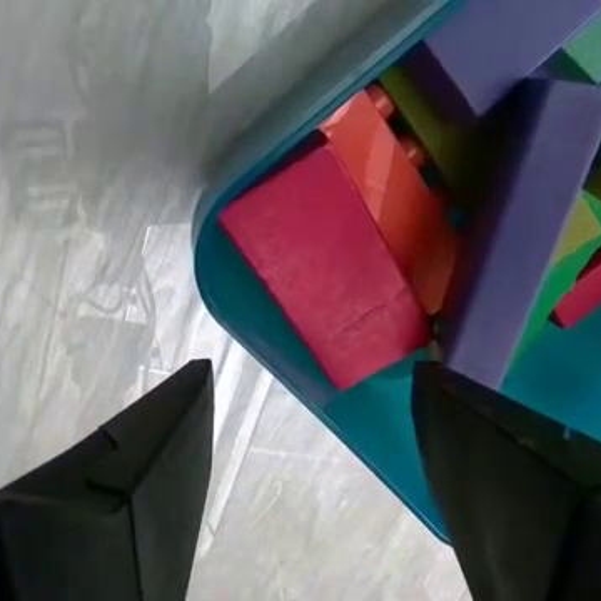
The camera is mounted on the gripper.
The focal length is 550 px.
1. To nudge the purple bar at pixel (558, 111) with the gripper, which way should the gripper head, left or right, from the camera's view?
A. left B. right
B
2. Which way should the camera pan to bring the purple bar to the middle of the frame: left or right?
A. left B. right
B
